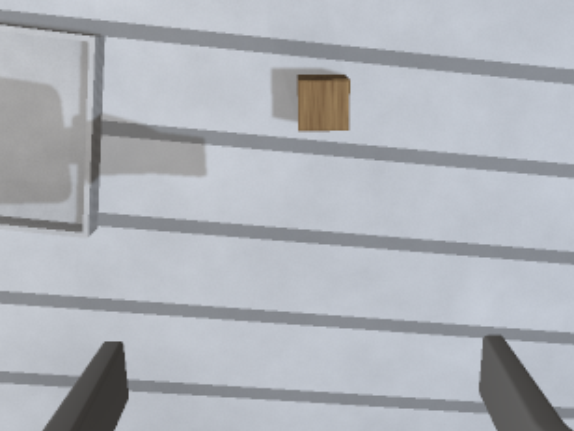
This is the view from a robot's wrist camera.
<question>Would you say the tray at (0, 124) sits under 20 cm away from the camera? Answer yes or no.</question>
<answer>no</answer>
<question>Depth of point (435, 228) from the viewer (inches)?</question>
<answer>Its depth is about 11.3 in.</answer>
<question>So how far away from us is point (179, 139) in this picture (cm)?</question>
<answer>Estimated at 27.3 cm.</answer>
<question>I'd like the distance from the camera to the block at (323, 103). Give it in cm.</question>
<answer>24.3 cm or so.</answer>
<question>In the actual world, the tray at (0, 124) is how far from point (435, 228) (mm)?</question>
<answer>About 220 mm, straight-line.</answer>
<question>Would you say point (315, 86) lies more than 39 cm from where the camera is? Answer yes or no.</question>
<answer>no</answer>
